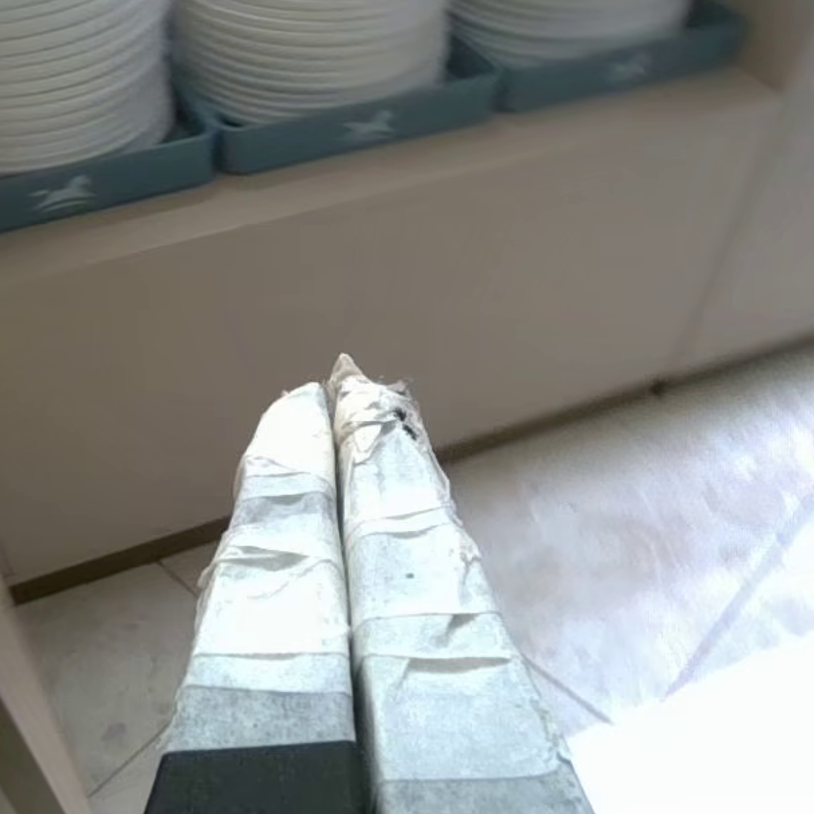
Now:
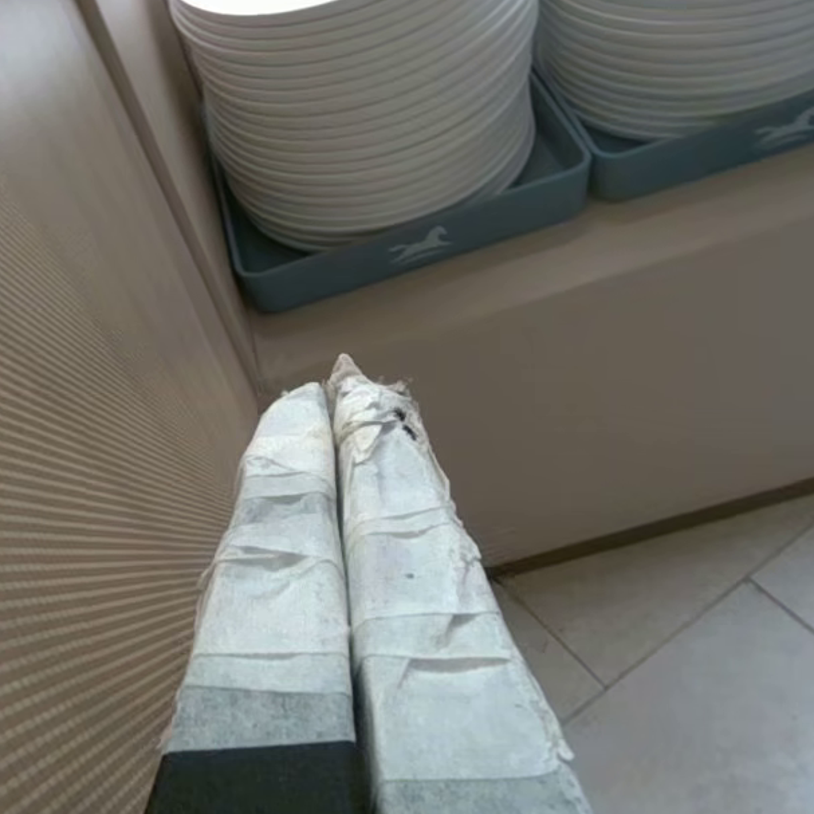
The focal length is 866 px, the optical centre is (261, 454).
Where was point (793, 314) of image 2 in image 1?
[385, 288]
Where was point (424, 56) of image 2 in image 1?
[62, 5]
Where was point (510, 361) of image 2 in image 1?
[149, 309]
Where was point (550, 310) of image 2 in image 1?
[182, 259]
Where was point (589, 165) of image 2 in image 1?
[214, 136]
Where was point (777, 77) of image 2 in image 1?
[359, 81]
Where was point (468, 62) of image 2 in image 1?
[104, 21]
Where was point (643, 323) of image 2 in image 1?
[264, 282]
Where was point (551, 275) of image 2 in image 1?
[182, 227]
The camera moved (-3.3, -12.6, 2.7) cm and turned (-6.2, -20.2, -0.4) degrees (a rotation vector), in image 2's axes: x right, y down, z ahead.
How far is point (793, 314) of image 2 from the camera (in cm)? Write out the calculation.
In image 1: (385, 288)
Lens distortion: small
Corrected for the turn = (385, 288) rotated by (6.2, 20.2, 0.4) degrees = (740, 162)
Disparity in y = 162 − 314 = -152 px
Pixels from centre = 162 − 454 = -292 px
Depth = (focal length × move down − pixels from centre × move ahead) / disparity = (866 × (-12.6) − (-292) × 2.7) / (-152) = (-10911.6 − (-788.4)) / (-152) = -10123.2 / (-152) = 66.6 cm
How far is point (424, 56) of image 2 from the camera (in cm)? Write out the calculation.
In image 1: (62, 5)
Lens distortion: small
Corrected for the turn = (62, 5) rotated by (6.2, 20.2, 0.4) degrees = (372, -113)
Disparity in y = -113 − 56 = -169 px
Pixels from centre = -113 − 454 = -567 px
Depth = (focal length × move down − pixels from centre × move ahead) / disparity = (866 × (-12.6) − (-567) × 2.7) / (-169) = (-10911.6 − (-1530.9)) / (-169) = -9380.7 / (-169) = 55.5 cm
